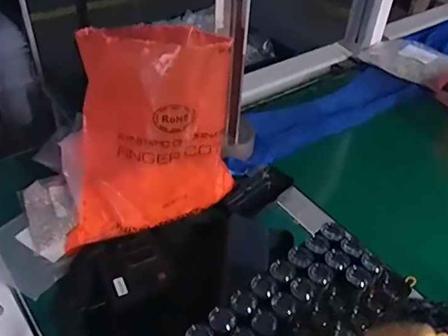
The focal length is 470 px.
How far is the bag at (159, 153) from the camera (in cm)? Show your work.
Edge pixels: (149, 25), (149, 228)
Real span ~ 24.3 cm
Apparent span = 228 - 25 = 203 px
Distance = focal length * real span / apparent span = 470 * 24.3 / 203 = 56.3 cm
